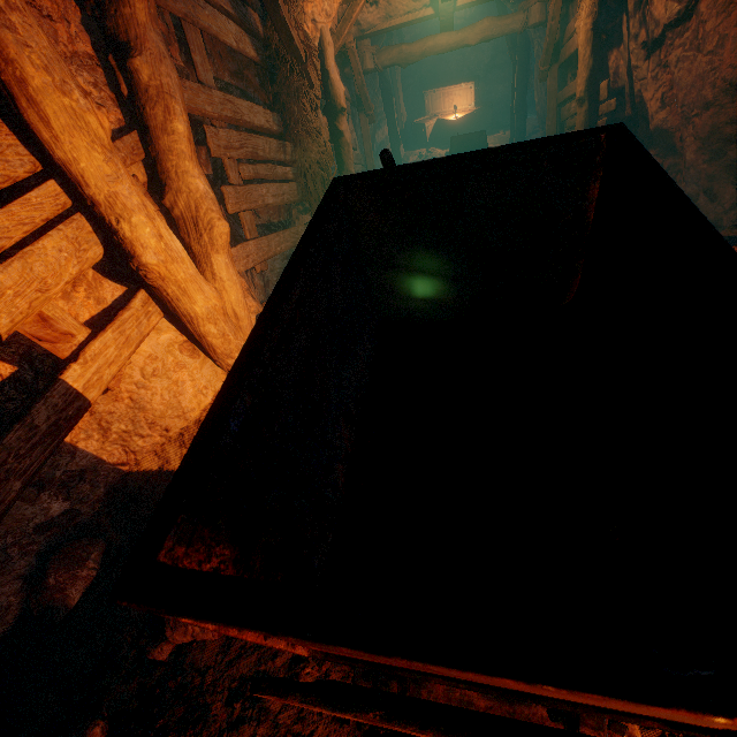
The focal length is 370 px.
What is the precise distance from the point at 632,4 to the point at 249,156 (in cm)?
587

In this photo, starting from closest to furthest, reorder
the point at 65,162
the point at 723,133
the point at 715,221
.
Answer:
the point at 65,162
the point at 723,133
the point at 715,221

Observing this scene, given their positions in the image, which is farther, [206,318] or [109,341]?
[206,318]

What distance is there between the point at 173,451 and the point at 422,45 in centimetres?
981

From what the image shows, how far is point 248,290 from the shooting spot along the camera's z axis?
3537 mm

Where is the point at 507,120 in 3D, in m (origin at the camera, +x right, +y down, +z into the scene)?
(5.97, -10.68, 15.85)

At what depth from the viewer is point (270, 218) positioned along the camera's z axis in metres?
5.46

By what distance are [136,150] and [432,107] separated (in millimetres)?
15983

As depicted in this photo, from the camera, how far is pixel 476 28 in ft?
25.7

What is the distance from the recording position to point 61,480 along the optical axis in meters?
2.31

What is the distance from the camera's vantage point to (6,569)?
2123 millimetres

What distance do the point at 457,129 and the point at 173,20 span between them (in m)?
13.9

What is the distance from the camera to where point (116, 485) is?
2.54m

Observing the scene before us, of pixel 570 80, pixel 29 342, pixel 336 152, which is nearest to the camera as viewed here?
pixel 29 342

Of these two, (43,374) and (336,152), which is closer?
(43,374)

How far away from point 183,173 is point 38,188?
94 centimetres

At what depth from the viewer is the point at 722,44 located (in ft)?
12.6

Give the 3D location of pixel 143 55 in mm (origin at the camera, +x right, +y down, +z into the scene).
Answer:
(-1433, -1990, 2346)

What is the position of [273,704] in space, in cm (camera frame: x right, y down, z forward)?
(-41, 146, 160)

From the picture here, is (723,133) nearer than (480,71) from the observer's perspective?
Yes

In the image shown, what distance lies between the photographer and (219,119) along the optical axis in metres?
3.50

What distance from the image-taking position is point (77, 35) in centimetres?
236

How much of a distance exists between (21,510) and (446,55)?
19.2 meters
